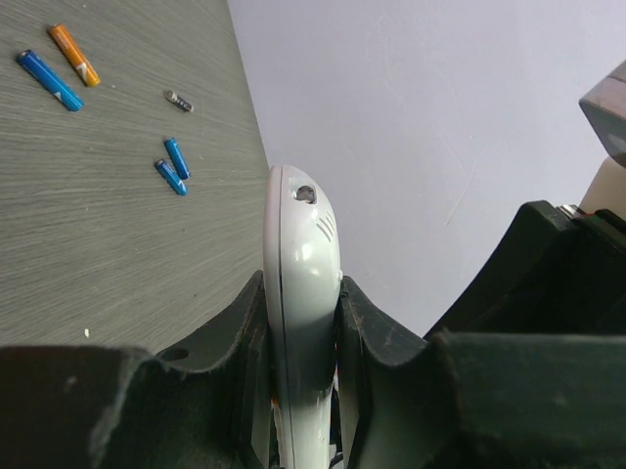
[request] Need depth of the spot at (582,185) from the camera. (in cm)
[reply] 68.3 cm
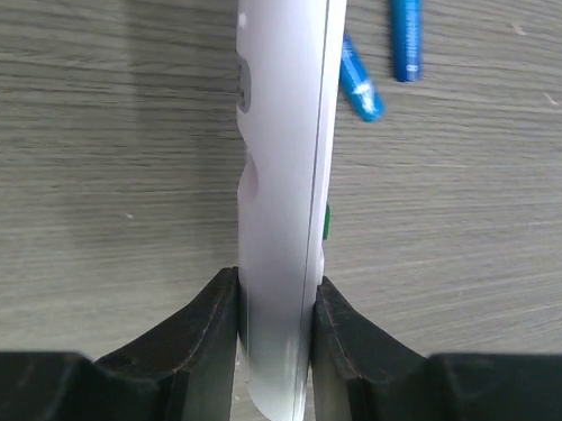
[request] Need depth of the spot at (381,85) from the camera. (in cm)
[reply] 17.8 cm
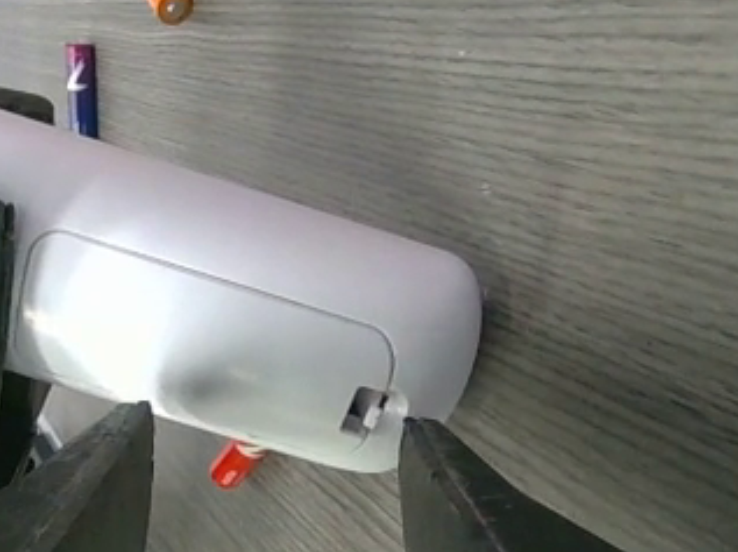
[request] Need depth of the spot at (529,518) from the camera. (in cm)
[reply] 9.8 cm
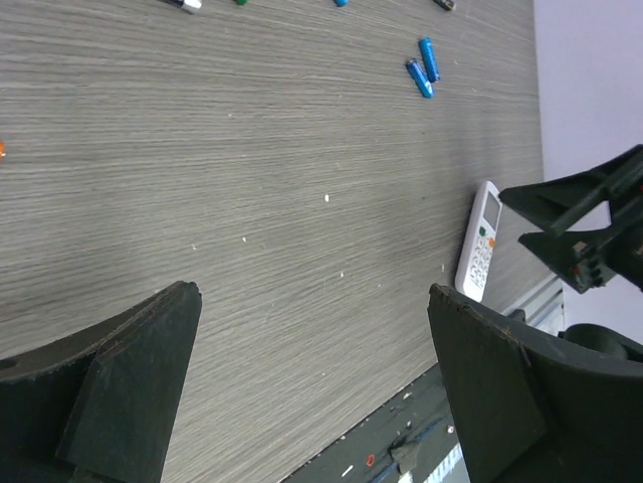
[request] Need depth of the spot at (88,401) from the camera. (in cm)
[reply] 7.8 cm
